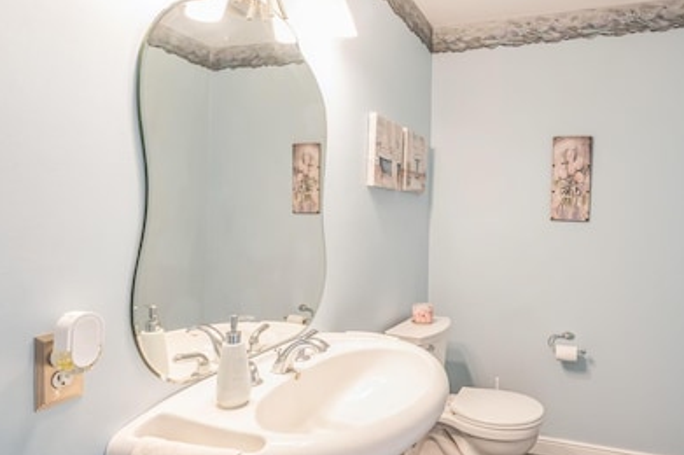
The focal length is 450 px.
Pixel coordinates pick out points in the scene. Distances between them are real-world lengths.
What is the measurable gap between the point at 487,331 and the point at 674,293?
962mm

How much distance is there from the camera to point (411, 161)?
2.14 m

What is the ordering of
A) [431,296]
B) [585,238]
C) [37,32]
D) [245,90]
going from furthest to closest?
[431,296] → [585,238] → [245,90] → [37,32]

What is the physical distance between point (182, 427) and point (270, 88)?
88cm

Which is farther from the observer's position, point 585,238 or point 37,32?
point 585,238

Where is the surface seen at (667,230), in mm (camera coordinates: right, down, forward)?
(1601, 14, 1927)

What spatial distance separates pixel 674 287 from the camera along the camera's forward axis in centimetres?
192

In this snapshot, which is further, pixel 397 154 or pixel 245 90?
pixel 397 154

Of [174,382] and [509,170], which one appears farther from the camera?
[509,170]

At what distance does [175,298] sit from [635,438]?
2253mm

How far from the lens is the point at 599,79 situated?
2075 mm

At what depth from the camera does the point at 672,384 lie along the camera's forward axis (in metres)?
1.93

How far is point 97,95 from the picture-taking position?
941 mm

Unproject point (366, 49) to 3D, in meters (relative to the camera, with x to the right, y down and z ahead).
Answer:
(0.12, -0.72, 1.83)

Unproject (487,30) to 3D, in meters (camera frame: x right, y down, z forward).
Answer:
(0.81, -1.07, 2.33)

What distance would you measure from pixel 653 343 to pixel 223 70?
221 centimetres

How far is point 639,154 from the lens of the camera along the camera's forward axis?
199cm

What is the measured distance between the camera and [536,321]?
224cm

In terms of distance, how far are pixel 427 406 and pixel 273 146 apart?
0.84 metres

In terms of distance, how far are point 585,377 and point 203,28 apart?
7.36 ft

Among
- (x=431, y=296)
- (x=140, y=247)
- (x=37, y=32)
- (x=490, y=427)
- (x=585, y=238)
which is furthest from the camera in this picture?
(x=431, y=296)

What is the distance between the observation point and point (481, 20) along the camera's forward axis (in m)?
2.33

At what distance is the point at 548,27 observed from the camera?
2174mm
